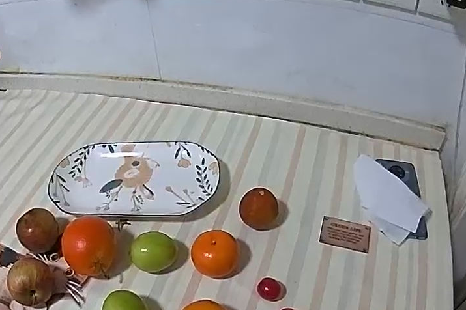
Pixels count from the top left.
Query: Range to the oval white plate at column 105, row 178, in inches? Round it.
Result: about 26 in
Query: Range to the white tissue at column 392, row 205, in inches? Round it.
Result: about 21 in
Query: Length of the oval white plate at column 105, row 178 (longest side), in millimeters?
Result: about 276 mm
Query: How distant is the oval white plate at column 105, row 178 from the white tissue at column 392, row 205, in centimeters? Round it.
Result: about 45 cm
